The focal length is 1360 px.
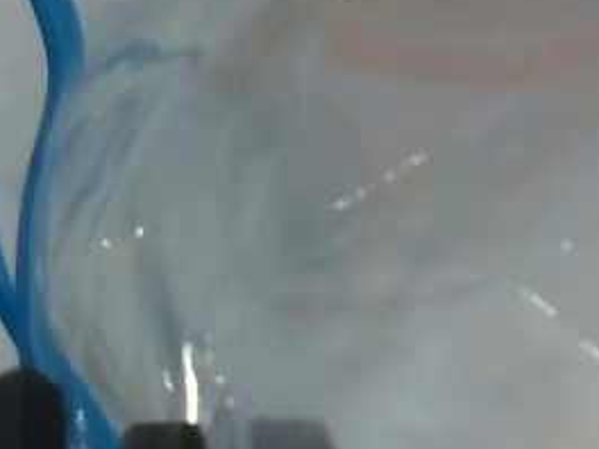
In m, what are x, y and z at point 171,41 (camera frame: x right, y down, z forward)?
(-0.041, -0.059, 0.439)

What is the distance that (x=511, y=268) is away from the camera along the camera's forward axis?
1.049 feet

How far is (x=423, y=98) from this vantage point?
0.34 m

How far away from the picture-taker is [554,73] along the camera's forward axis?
1.037ft

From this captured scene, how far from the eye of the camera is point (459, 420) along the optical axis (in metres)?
0.33

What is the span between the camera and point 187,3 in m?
0.43

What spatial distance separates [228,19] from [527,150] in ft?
0.42

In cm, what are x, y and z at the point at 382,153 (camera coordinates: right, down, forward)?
(2.1, -1.8, 35.2)

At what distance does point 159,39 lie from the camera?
445 millimetres

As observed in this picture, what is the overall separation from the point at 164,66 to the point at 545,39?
154 millimetres

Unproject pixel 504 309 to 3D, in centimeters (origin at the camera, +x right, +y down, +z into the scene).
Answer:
(4.7, 1.9, 32.0)

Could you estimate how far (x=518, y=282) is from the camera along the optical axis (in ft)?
1.04

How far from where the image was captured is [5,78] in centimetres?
55.5

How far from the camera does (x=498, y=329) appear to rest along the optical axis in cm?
32.0
